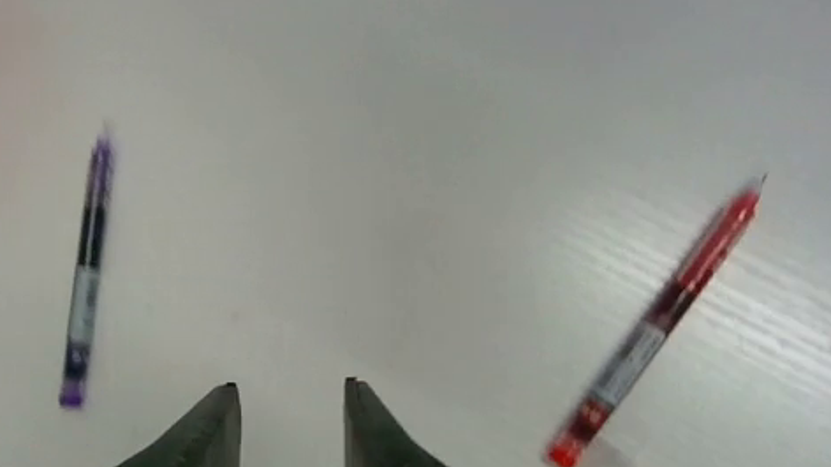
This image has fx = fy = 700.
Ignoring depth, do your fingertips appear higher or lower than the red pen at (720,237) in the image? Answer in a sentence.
The fingertips are lower in the image.
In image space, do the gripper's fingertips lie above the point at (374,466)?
Yes.
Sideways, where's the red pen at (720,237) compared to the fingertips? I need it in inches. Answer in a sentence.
The lateral move that lines the hand up with the red pen at (720,237) is 5.7 inches right.
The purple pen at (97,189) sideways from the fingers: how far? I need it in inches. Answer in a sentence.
The sideways correction needed to align the end effector with the purple pen at (97,189) is 3.4 inches left.
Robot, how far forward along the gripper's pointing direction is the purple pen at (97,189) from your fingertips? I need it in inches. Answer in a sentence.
The remaining forward travel before the fingers are even with the purple pen at (97,189) is 5.8 inches.
